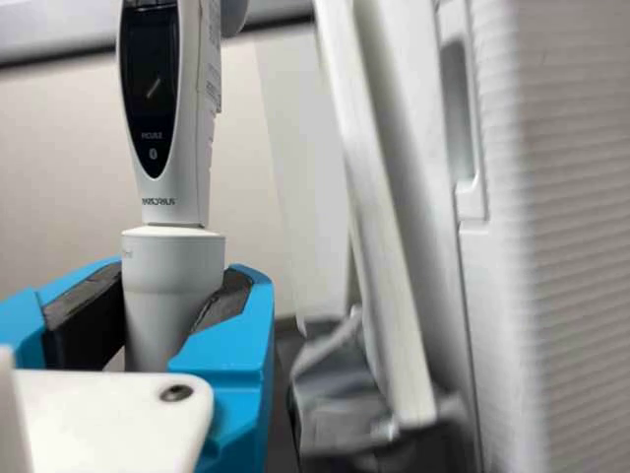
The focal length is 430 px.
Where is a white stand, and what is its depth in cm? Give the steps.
Location: (173, 265)
Endpoints: (124, 298), (207, 298)
Size in pixels = 207 - 124 = 83 px
Actual size ≈ 2.1 cm
Distance from the camera = focal length × actual size / size in pixels = 430 × 2.1 / 83 = 10.9 cm
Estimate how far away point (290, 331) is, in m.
0.677
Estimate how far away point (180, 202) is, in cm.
11.4
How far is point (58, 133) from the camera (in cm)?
87.9
